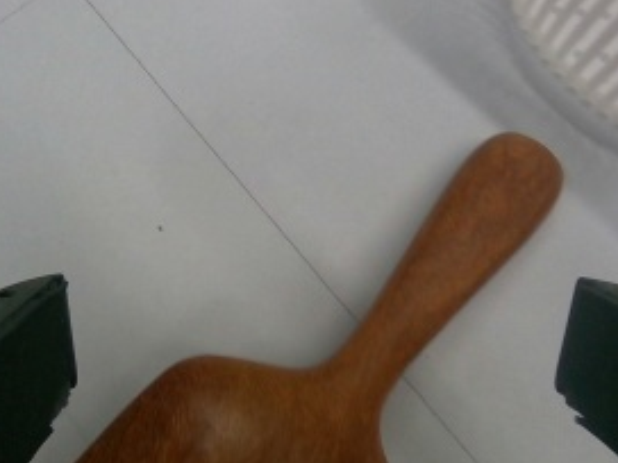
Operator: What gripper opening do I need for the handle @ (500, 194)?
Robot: Roughly 2.2 cm.
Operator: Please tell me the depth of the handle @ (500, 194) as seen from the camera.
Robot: Roughly 14.4 cm.
